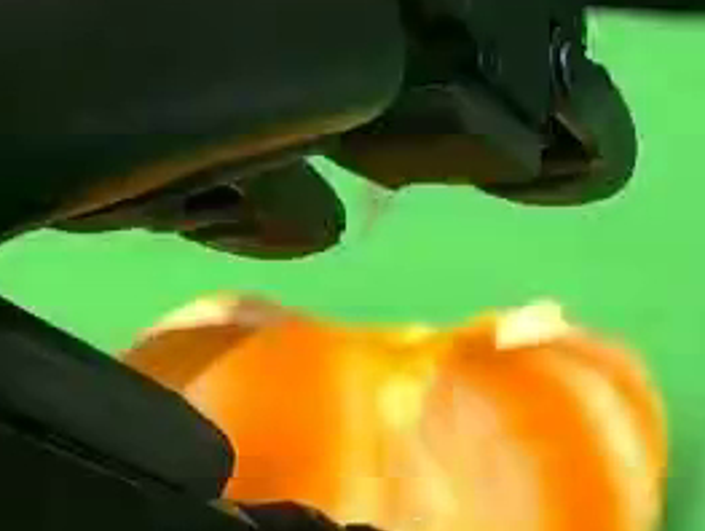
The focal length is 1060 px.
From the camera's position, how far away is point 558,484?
15.8 cm

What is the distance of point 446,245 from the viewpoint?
0.306m

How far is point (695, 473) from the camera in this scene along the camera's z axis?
0.202 m

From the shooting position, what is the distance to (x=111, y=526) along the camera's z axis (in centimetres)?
8.8

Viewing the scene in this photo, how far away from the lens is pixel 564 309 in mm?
266

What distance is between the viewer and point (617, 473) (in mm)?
162

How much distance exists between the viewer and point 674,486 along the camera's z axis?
19.8cm

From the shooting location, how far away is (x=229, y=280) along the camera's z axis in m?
0.304

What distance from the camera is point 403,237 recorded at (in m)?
0.315
